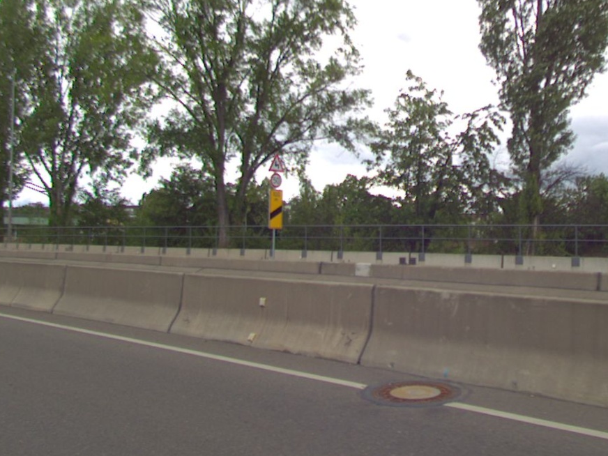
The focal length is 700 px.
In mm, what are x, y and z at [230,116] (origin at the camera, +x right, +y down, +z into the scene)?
(-3735, -5689, 36995)

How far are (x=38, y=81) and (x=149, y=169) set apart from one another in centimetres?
1791

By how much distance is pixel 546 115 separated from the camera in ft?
78.8

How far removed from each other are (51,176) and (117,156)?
5.00 m

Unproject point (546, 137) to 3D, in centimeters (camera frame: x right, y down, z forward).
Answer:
(915, -331, 2527)

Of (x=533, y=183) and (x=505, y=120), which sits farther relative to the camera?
(x=505, y=120)

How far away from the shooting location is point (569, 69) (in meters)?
25.6

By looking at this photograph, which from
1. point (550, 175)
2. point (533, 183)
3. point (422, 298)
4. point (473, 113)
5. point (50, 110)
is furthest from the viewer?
point (50, 110)

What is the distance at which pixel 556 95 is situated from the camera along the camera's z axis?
23.8 metres

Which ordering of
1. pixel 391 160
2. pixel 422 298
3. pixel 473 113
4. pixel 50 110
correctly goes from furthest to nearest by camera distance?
pixel 50 110 → pixel 473 113 → pixel 391 160 → pixel 422 298

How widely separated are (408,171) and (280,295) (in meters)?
23.7

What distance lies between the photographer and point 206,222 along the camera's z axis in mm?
46797

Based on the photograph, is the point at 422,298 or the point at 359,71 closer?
the point at 422,298

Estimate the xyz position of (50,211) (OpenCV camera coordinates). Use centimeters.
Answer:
(-2028, -136, 5955)

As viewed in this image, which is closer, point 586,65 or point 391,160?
point 586,65

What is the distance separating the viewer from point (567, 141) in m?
24.8

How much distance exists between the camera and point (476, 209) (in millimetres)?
34033

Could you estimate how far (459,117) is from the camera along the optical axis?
3124 cm

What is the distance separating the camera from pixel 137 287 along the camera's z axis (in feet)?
35.0

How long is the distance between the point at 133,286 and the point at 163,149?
32.1 m

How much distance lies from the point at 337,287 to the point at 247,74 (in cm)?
3083

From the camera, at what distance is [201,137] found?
1598 inches

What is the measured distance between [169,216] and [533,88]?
27.6 m
